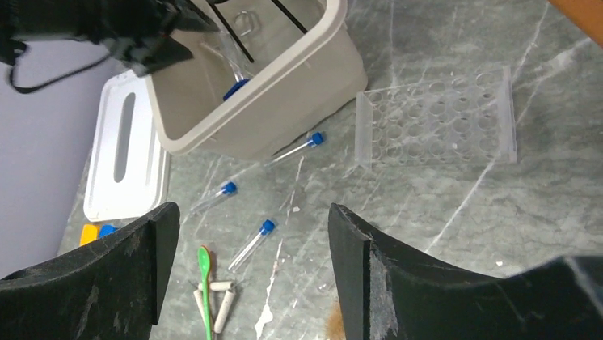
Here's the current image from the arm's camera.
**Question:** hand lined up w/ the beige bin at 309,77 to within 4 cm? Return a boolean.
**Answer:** False

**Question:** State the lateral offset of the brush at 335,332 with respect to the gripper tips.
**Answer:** Taken left-right from the claw, the brush at 335,332 is located 7.4 cm to the right.

